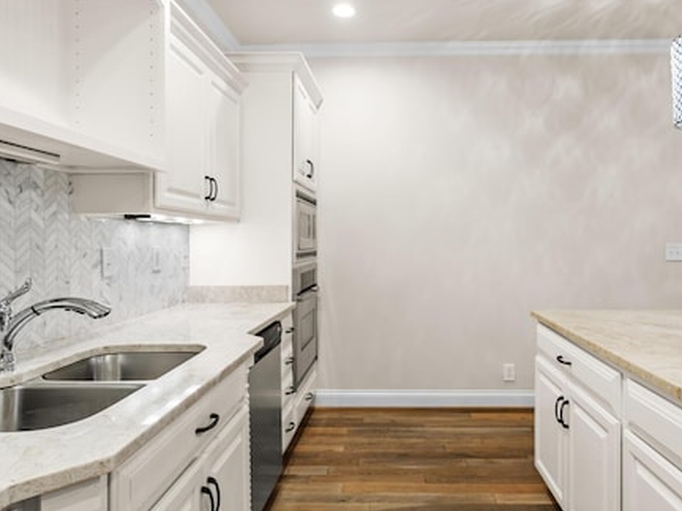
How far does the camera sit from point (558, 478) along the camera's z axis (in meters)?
2.20

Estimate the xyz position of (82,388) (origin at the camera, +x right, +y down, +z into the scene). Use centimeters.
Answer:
(-70, 36, 150)

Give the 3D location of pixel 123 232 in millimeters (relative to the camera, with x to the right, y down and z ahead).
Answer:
(-975, -101, 2513)

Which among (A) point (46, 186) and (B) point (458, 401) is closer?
(A) point (46, 186)

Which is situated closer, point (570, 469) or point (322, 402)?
point (570, 469)

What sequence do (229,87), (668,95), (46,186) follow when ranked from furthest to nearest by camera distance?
1. (668,95)
2. (229,87)
3. (46,186)

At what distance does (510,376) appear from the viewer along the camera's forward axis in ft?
12.6

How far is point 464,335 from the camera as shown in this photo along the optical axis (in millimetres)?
3888

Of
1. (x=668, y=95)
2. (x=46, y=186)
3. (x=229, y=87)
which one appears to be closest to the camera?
(x=46, y=186)

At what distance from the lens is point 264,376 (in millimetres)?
2357

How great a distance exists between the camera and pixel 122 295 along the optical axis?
2.49 m

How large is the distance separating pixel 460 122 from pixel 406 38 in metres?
0.70

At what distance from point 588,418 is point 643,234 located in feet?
8.02

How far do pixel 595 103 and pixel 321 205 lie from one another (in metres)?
2.16

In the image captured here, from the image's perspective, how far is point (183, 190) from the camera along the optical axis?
238cm

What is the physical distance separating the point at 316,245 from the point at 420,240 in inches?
30.2

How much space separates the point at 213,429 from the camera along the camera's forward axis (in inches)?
61.2

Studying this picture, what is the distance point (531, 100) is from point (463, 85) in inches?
20.1

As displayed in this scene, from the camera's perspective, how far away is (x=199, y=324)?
2.43m

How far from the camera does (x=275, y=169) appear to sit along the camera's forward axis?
317 centimetres

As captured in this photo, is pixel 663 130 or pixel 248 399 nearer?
pixel 248 399

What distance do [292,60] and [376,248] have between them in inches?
57.0

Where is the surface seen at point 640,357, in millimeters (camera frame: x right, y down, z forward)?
(904, 308, 1524)
